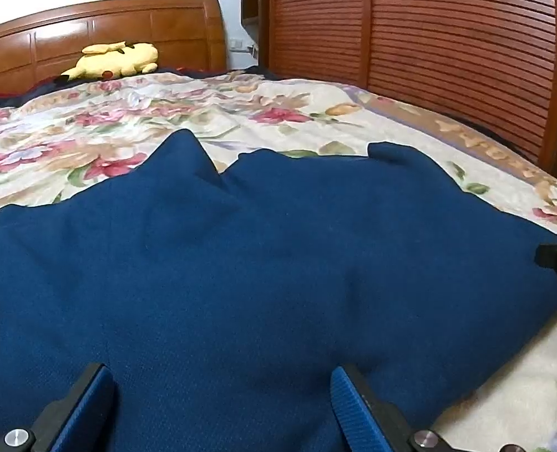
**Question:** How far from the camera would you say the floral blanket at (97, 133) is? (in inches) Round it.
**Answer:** 25 in.

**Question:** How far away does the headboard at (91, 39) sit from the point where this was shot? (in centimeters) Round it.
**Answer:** 137 cm.

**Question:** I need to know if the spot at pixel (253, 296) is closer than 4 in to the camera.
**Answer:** No.

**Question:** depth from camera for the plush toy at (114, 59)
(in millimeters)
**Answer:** 1323 mm.

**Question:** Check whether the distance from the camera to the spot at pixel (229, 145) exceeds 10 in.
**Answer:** Yes.

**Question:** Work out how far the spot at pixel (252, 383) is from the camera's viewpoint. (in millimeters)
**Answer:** 110 mm.

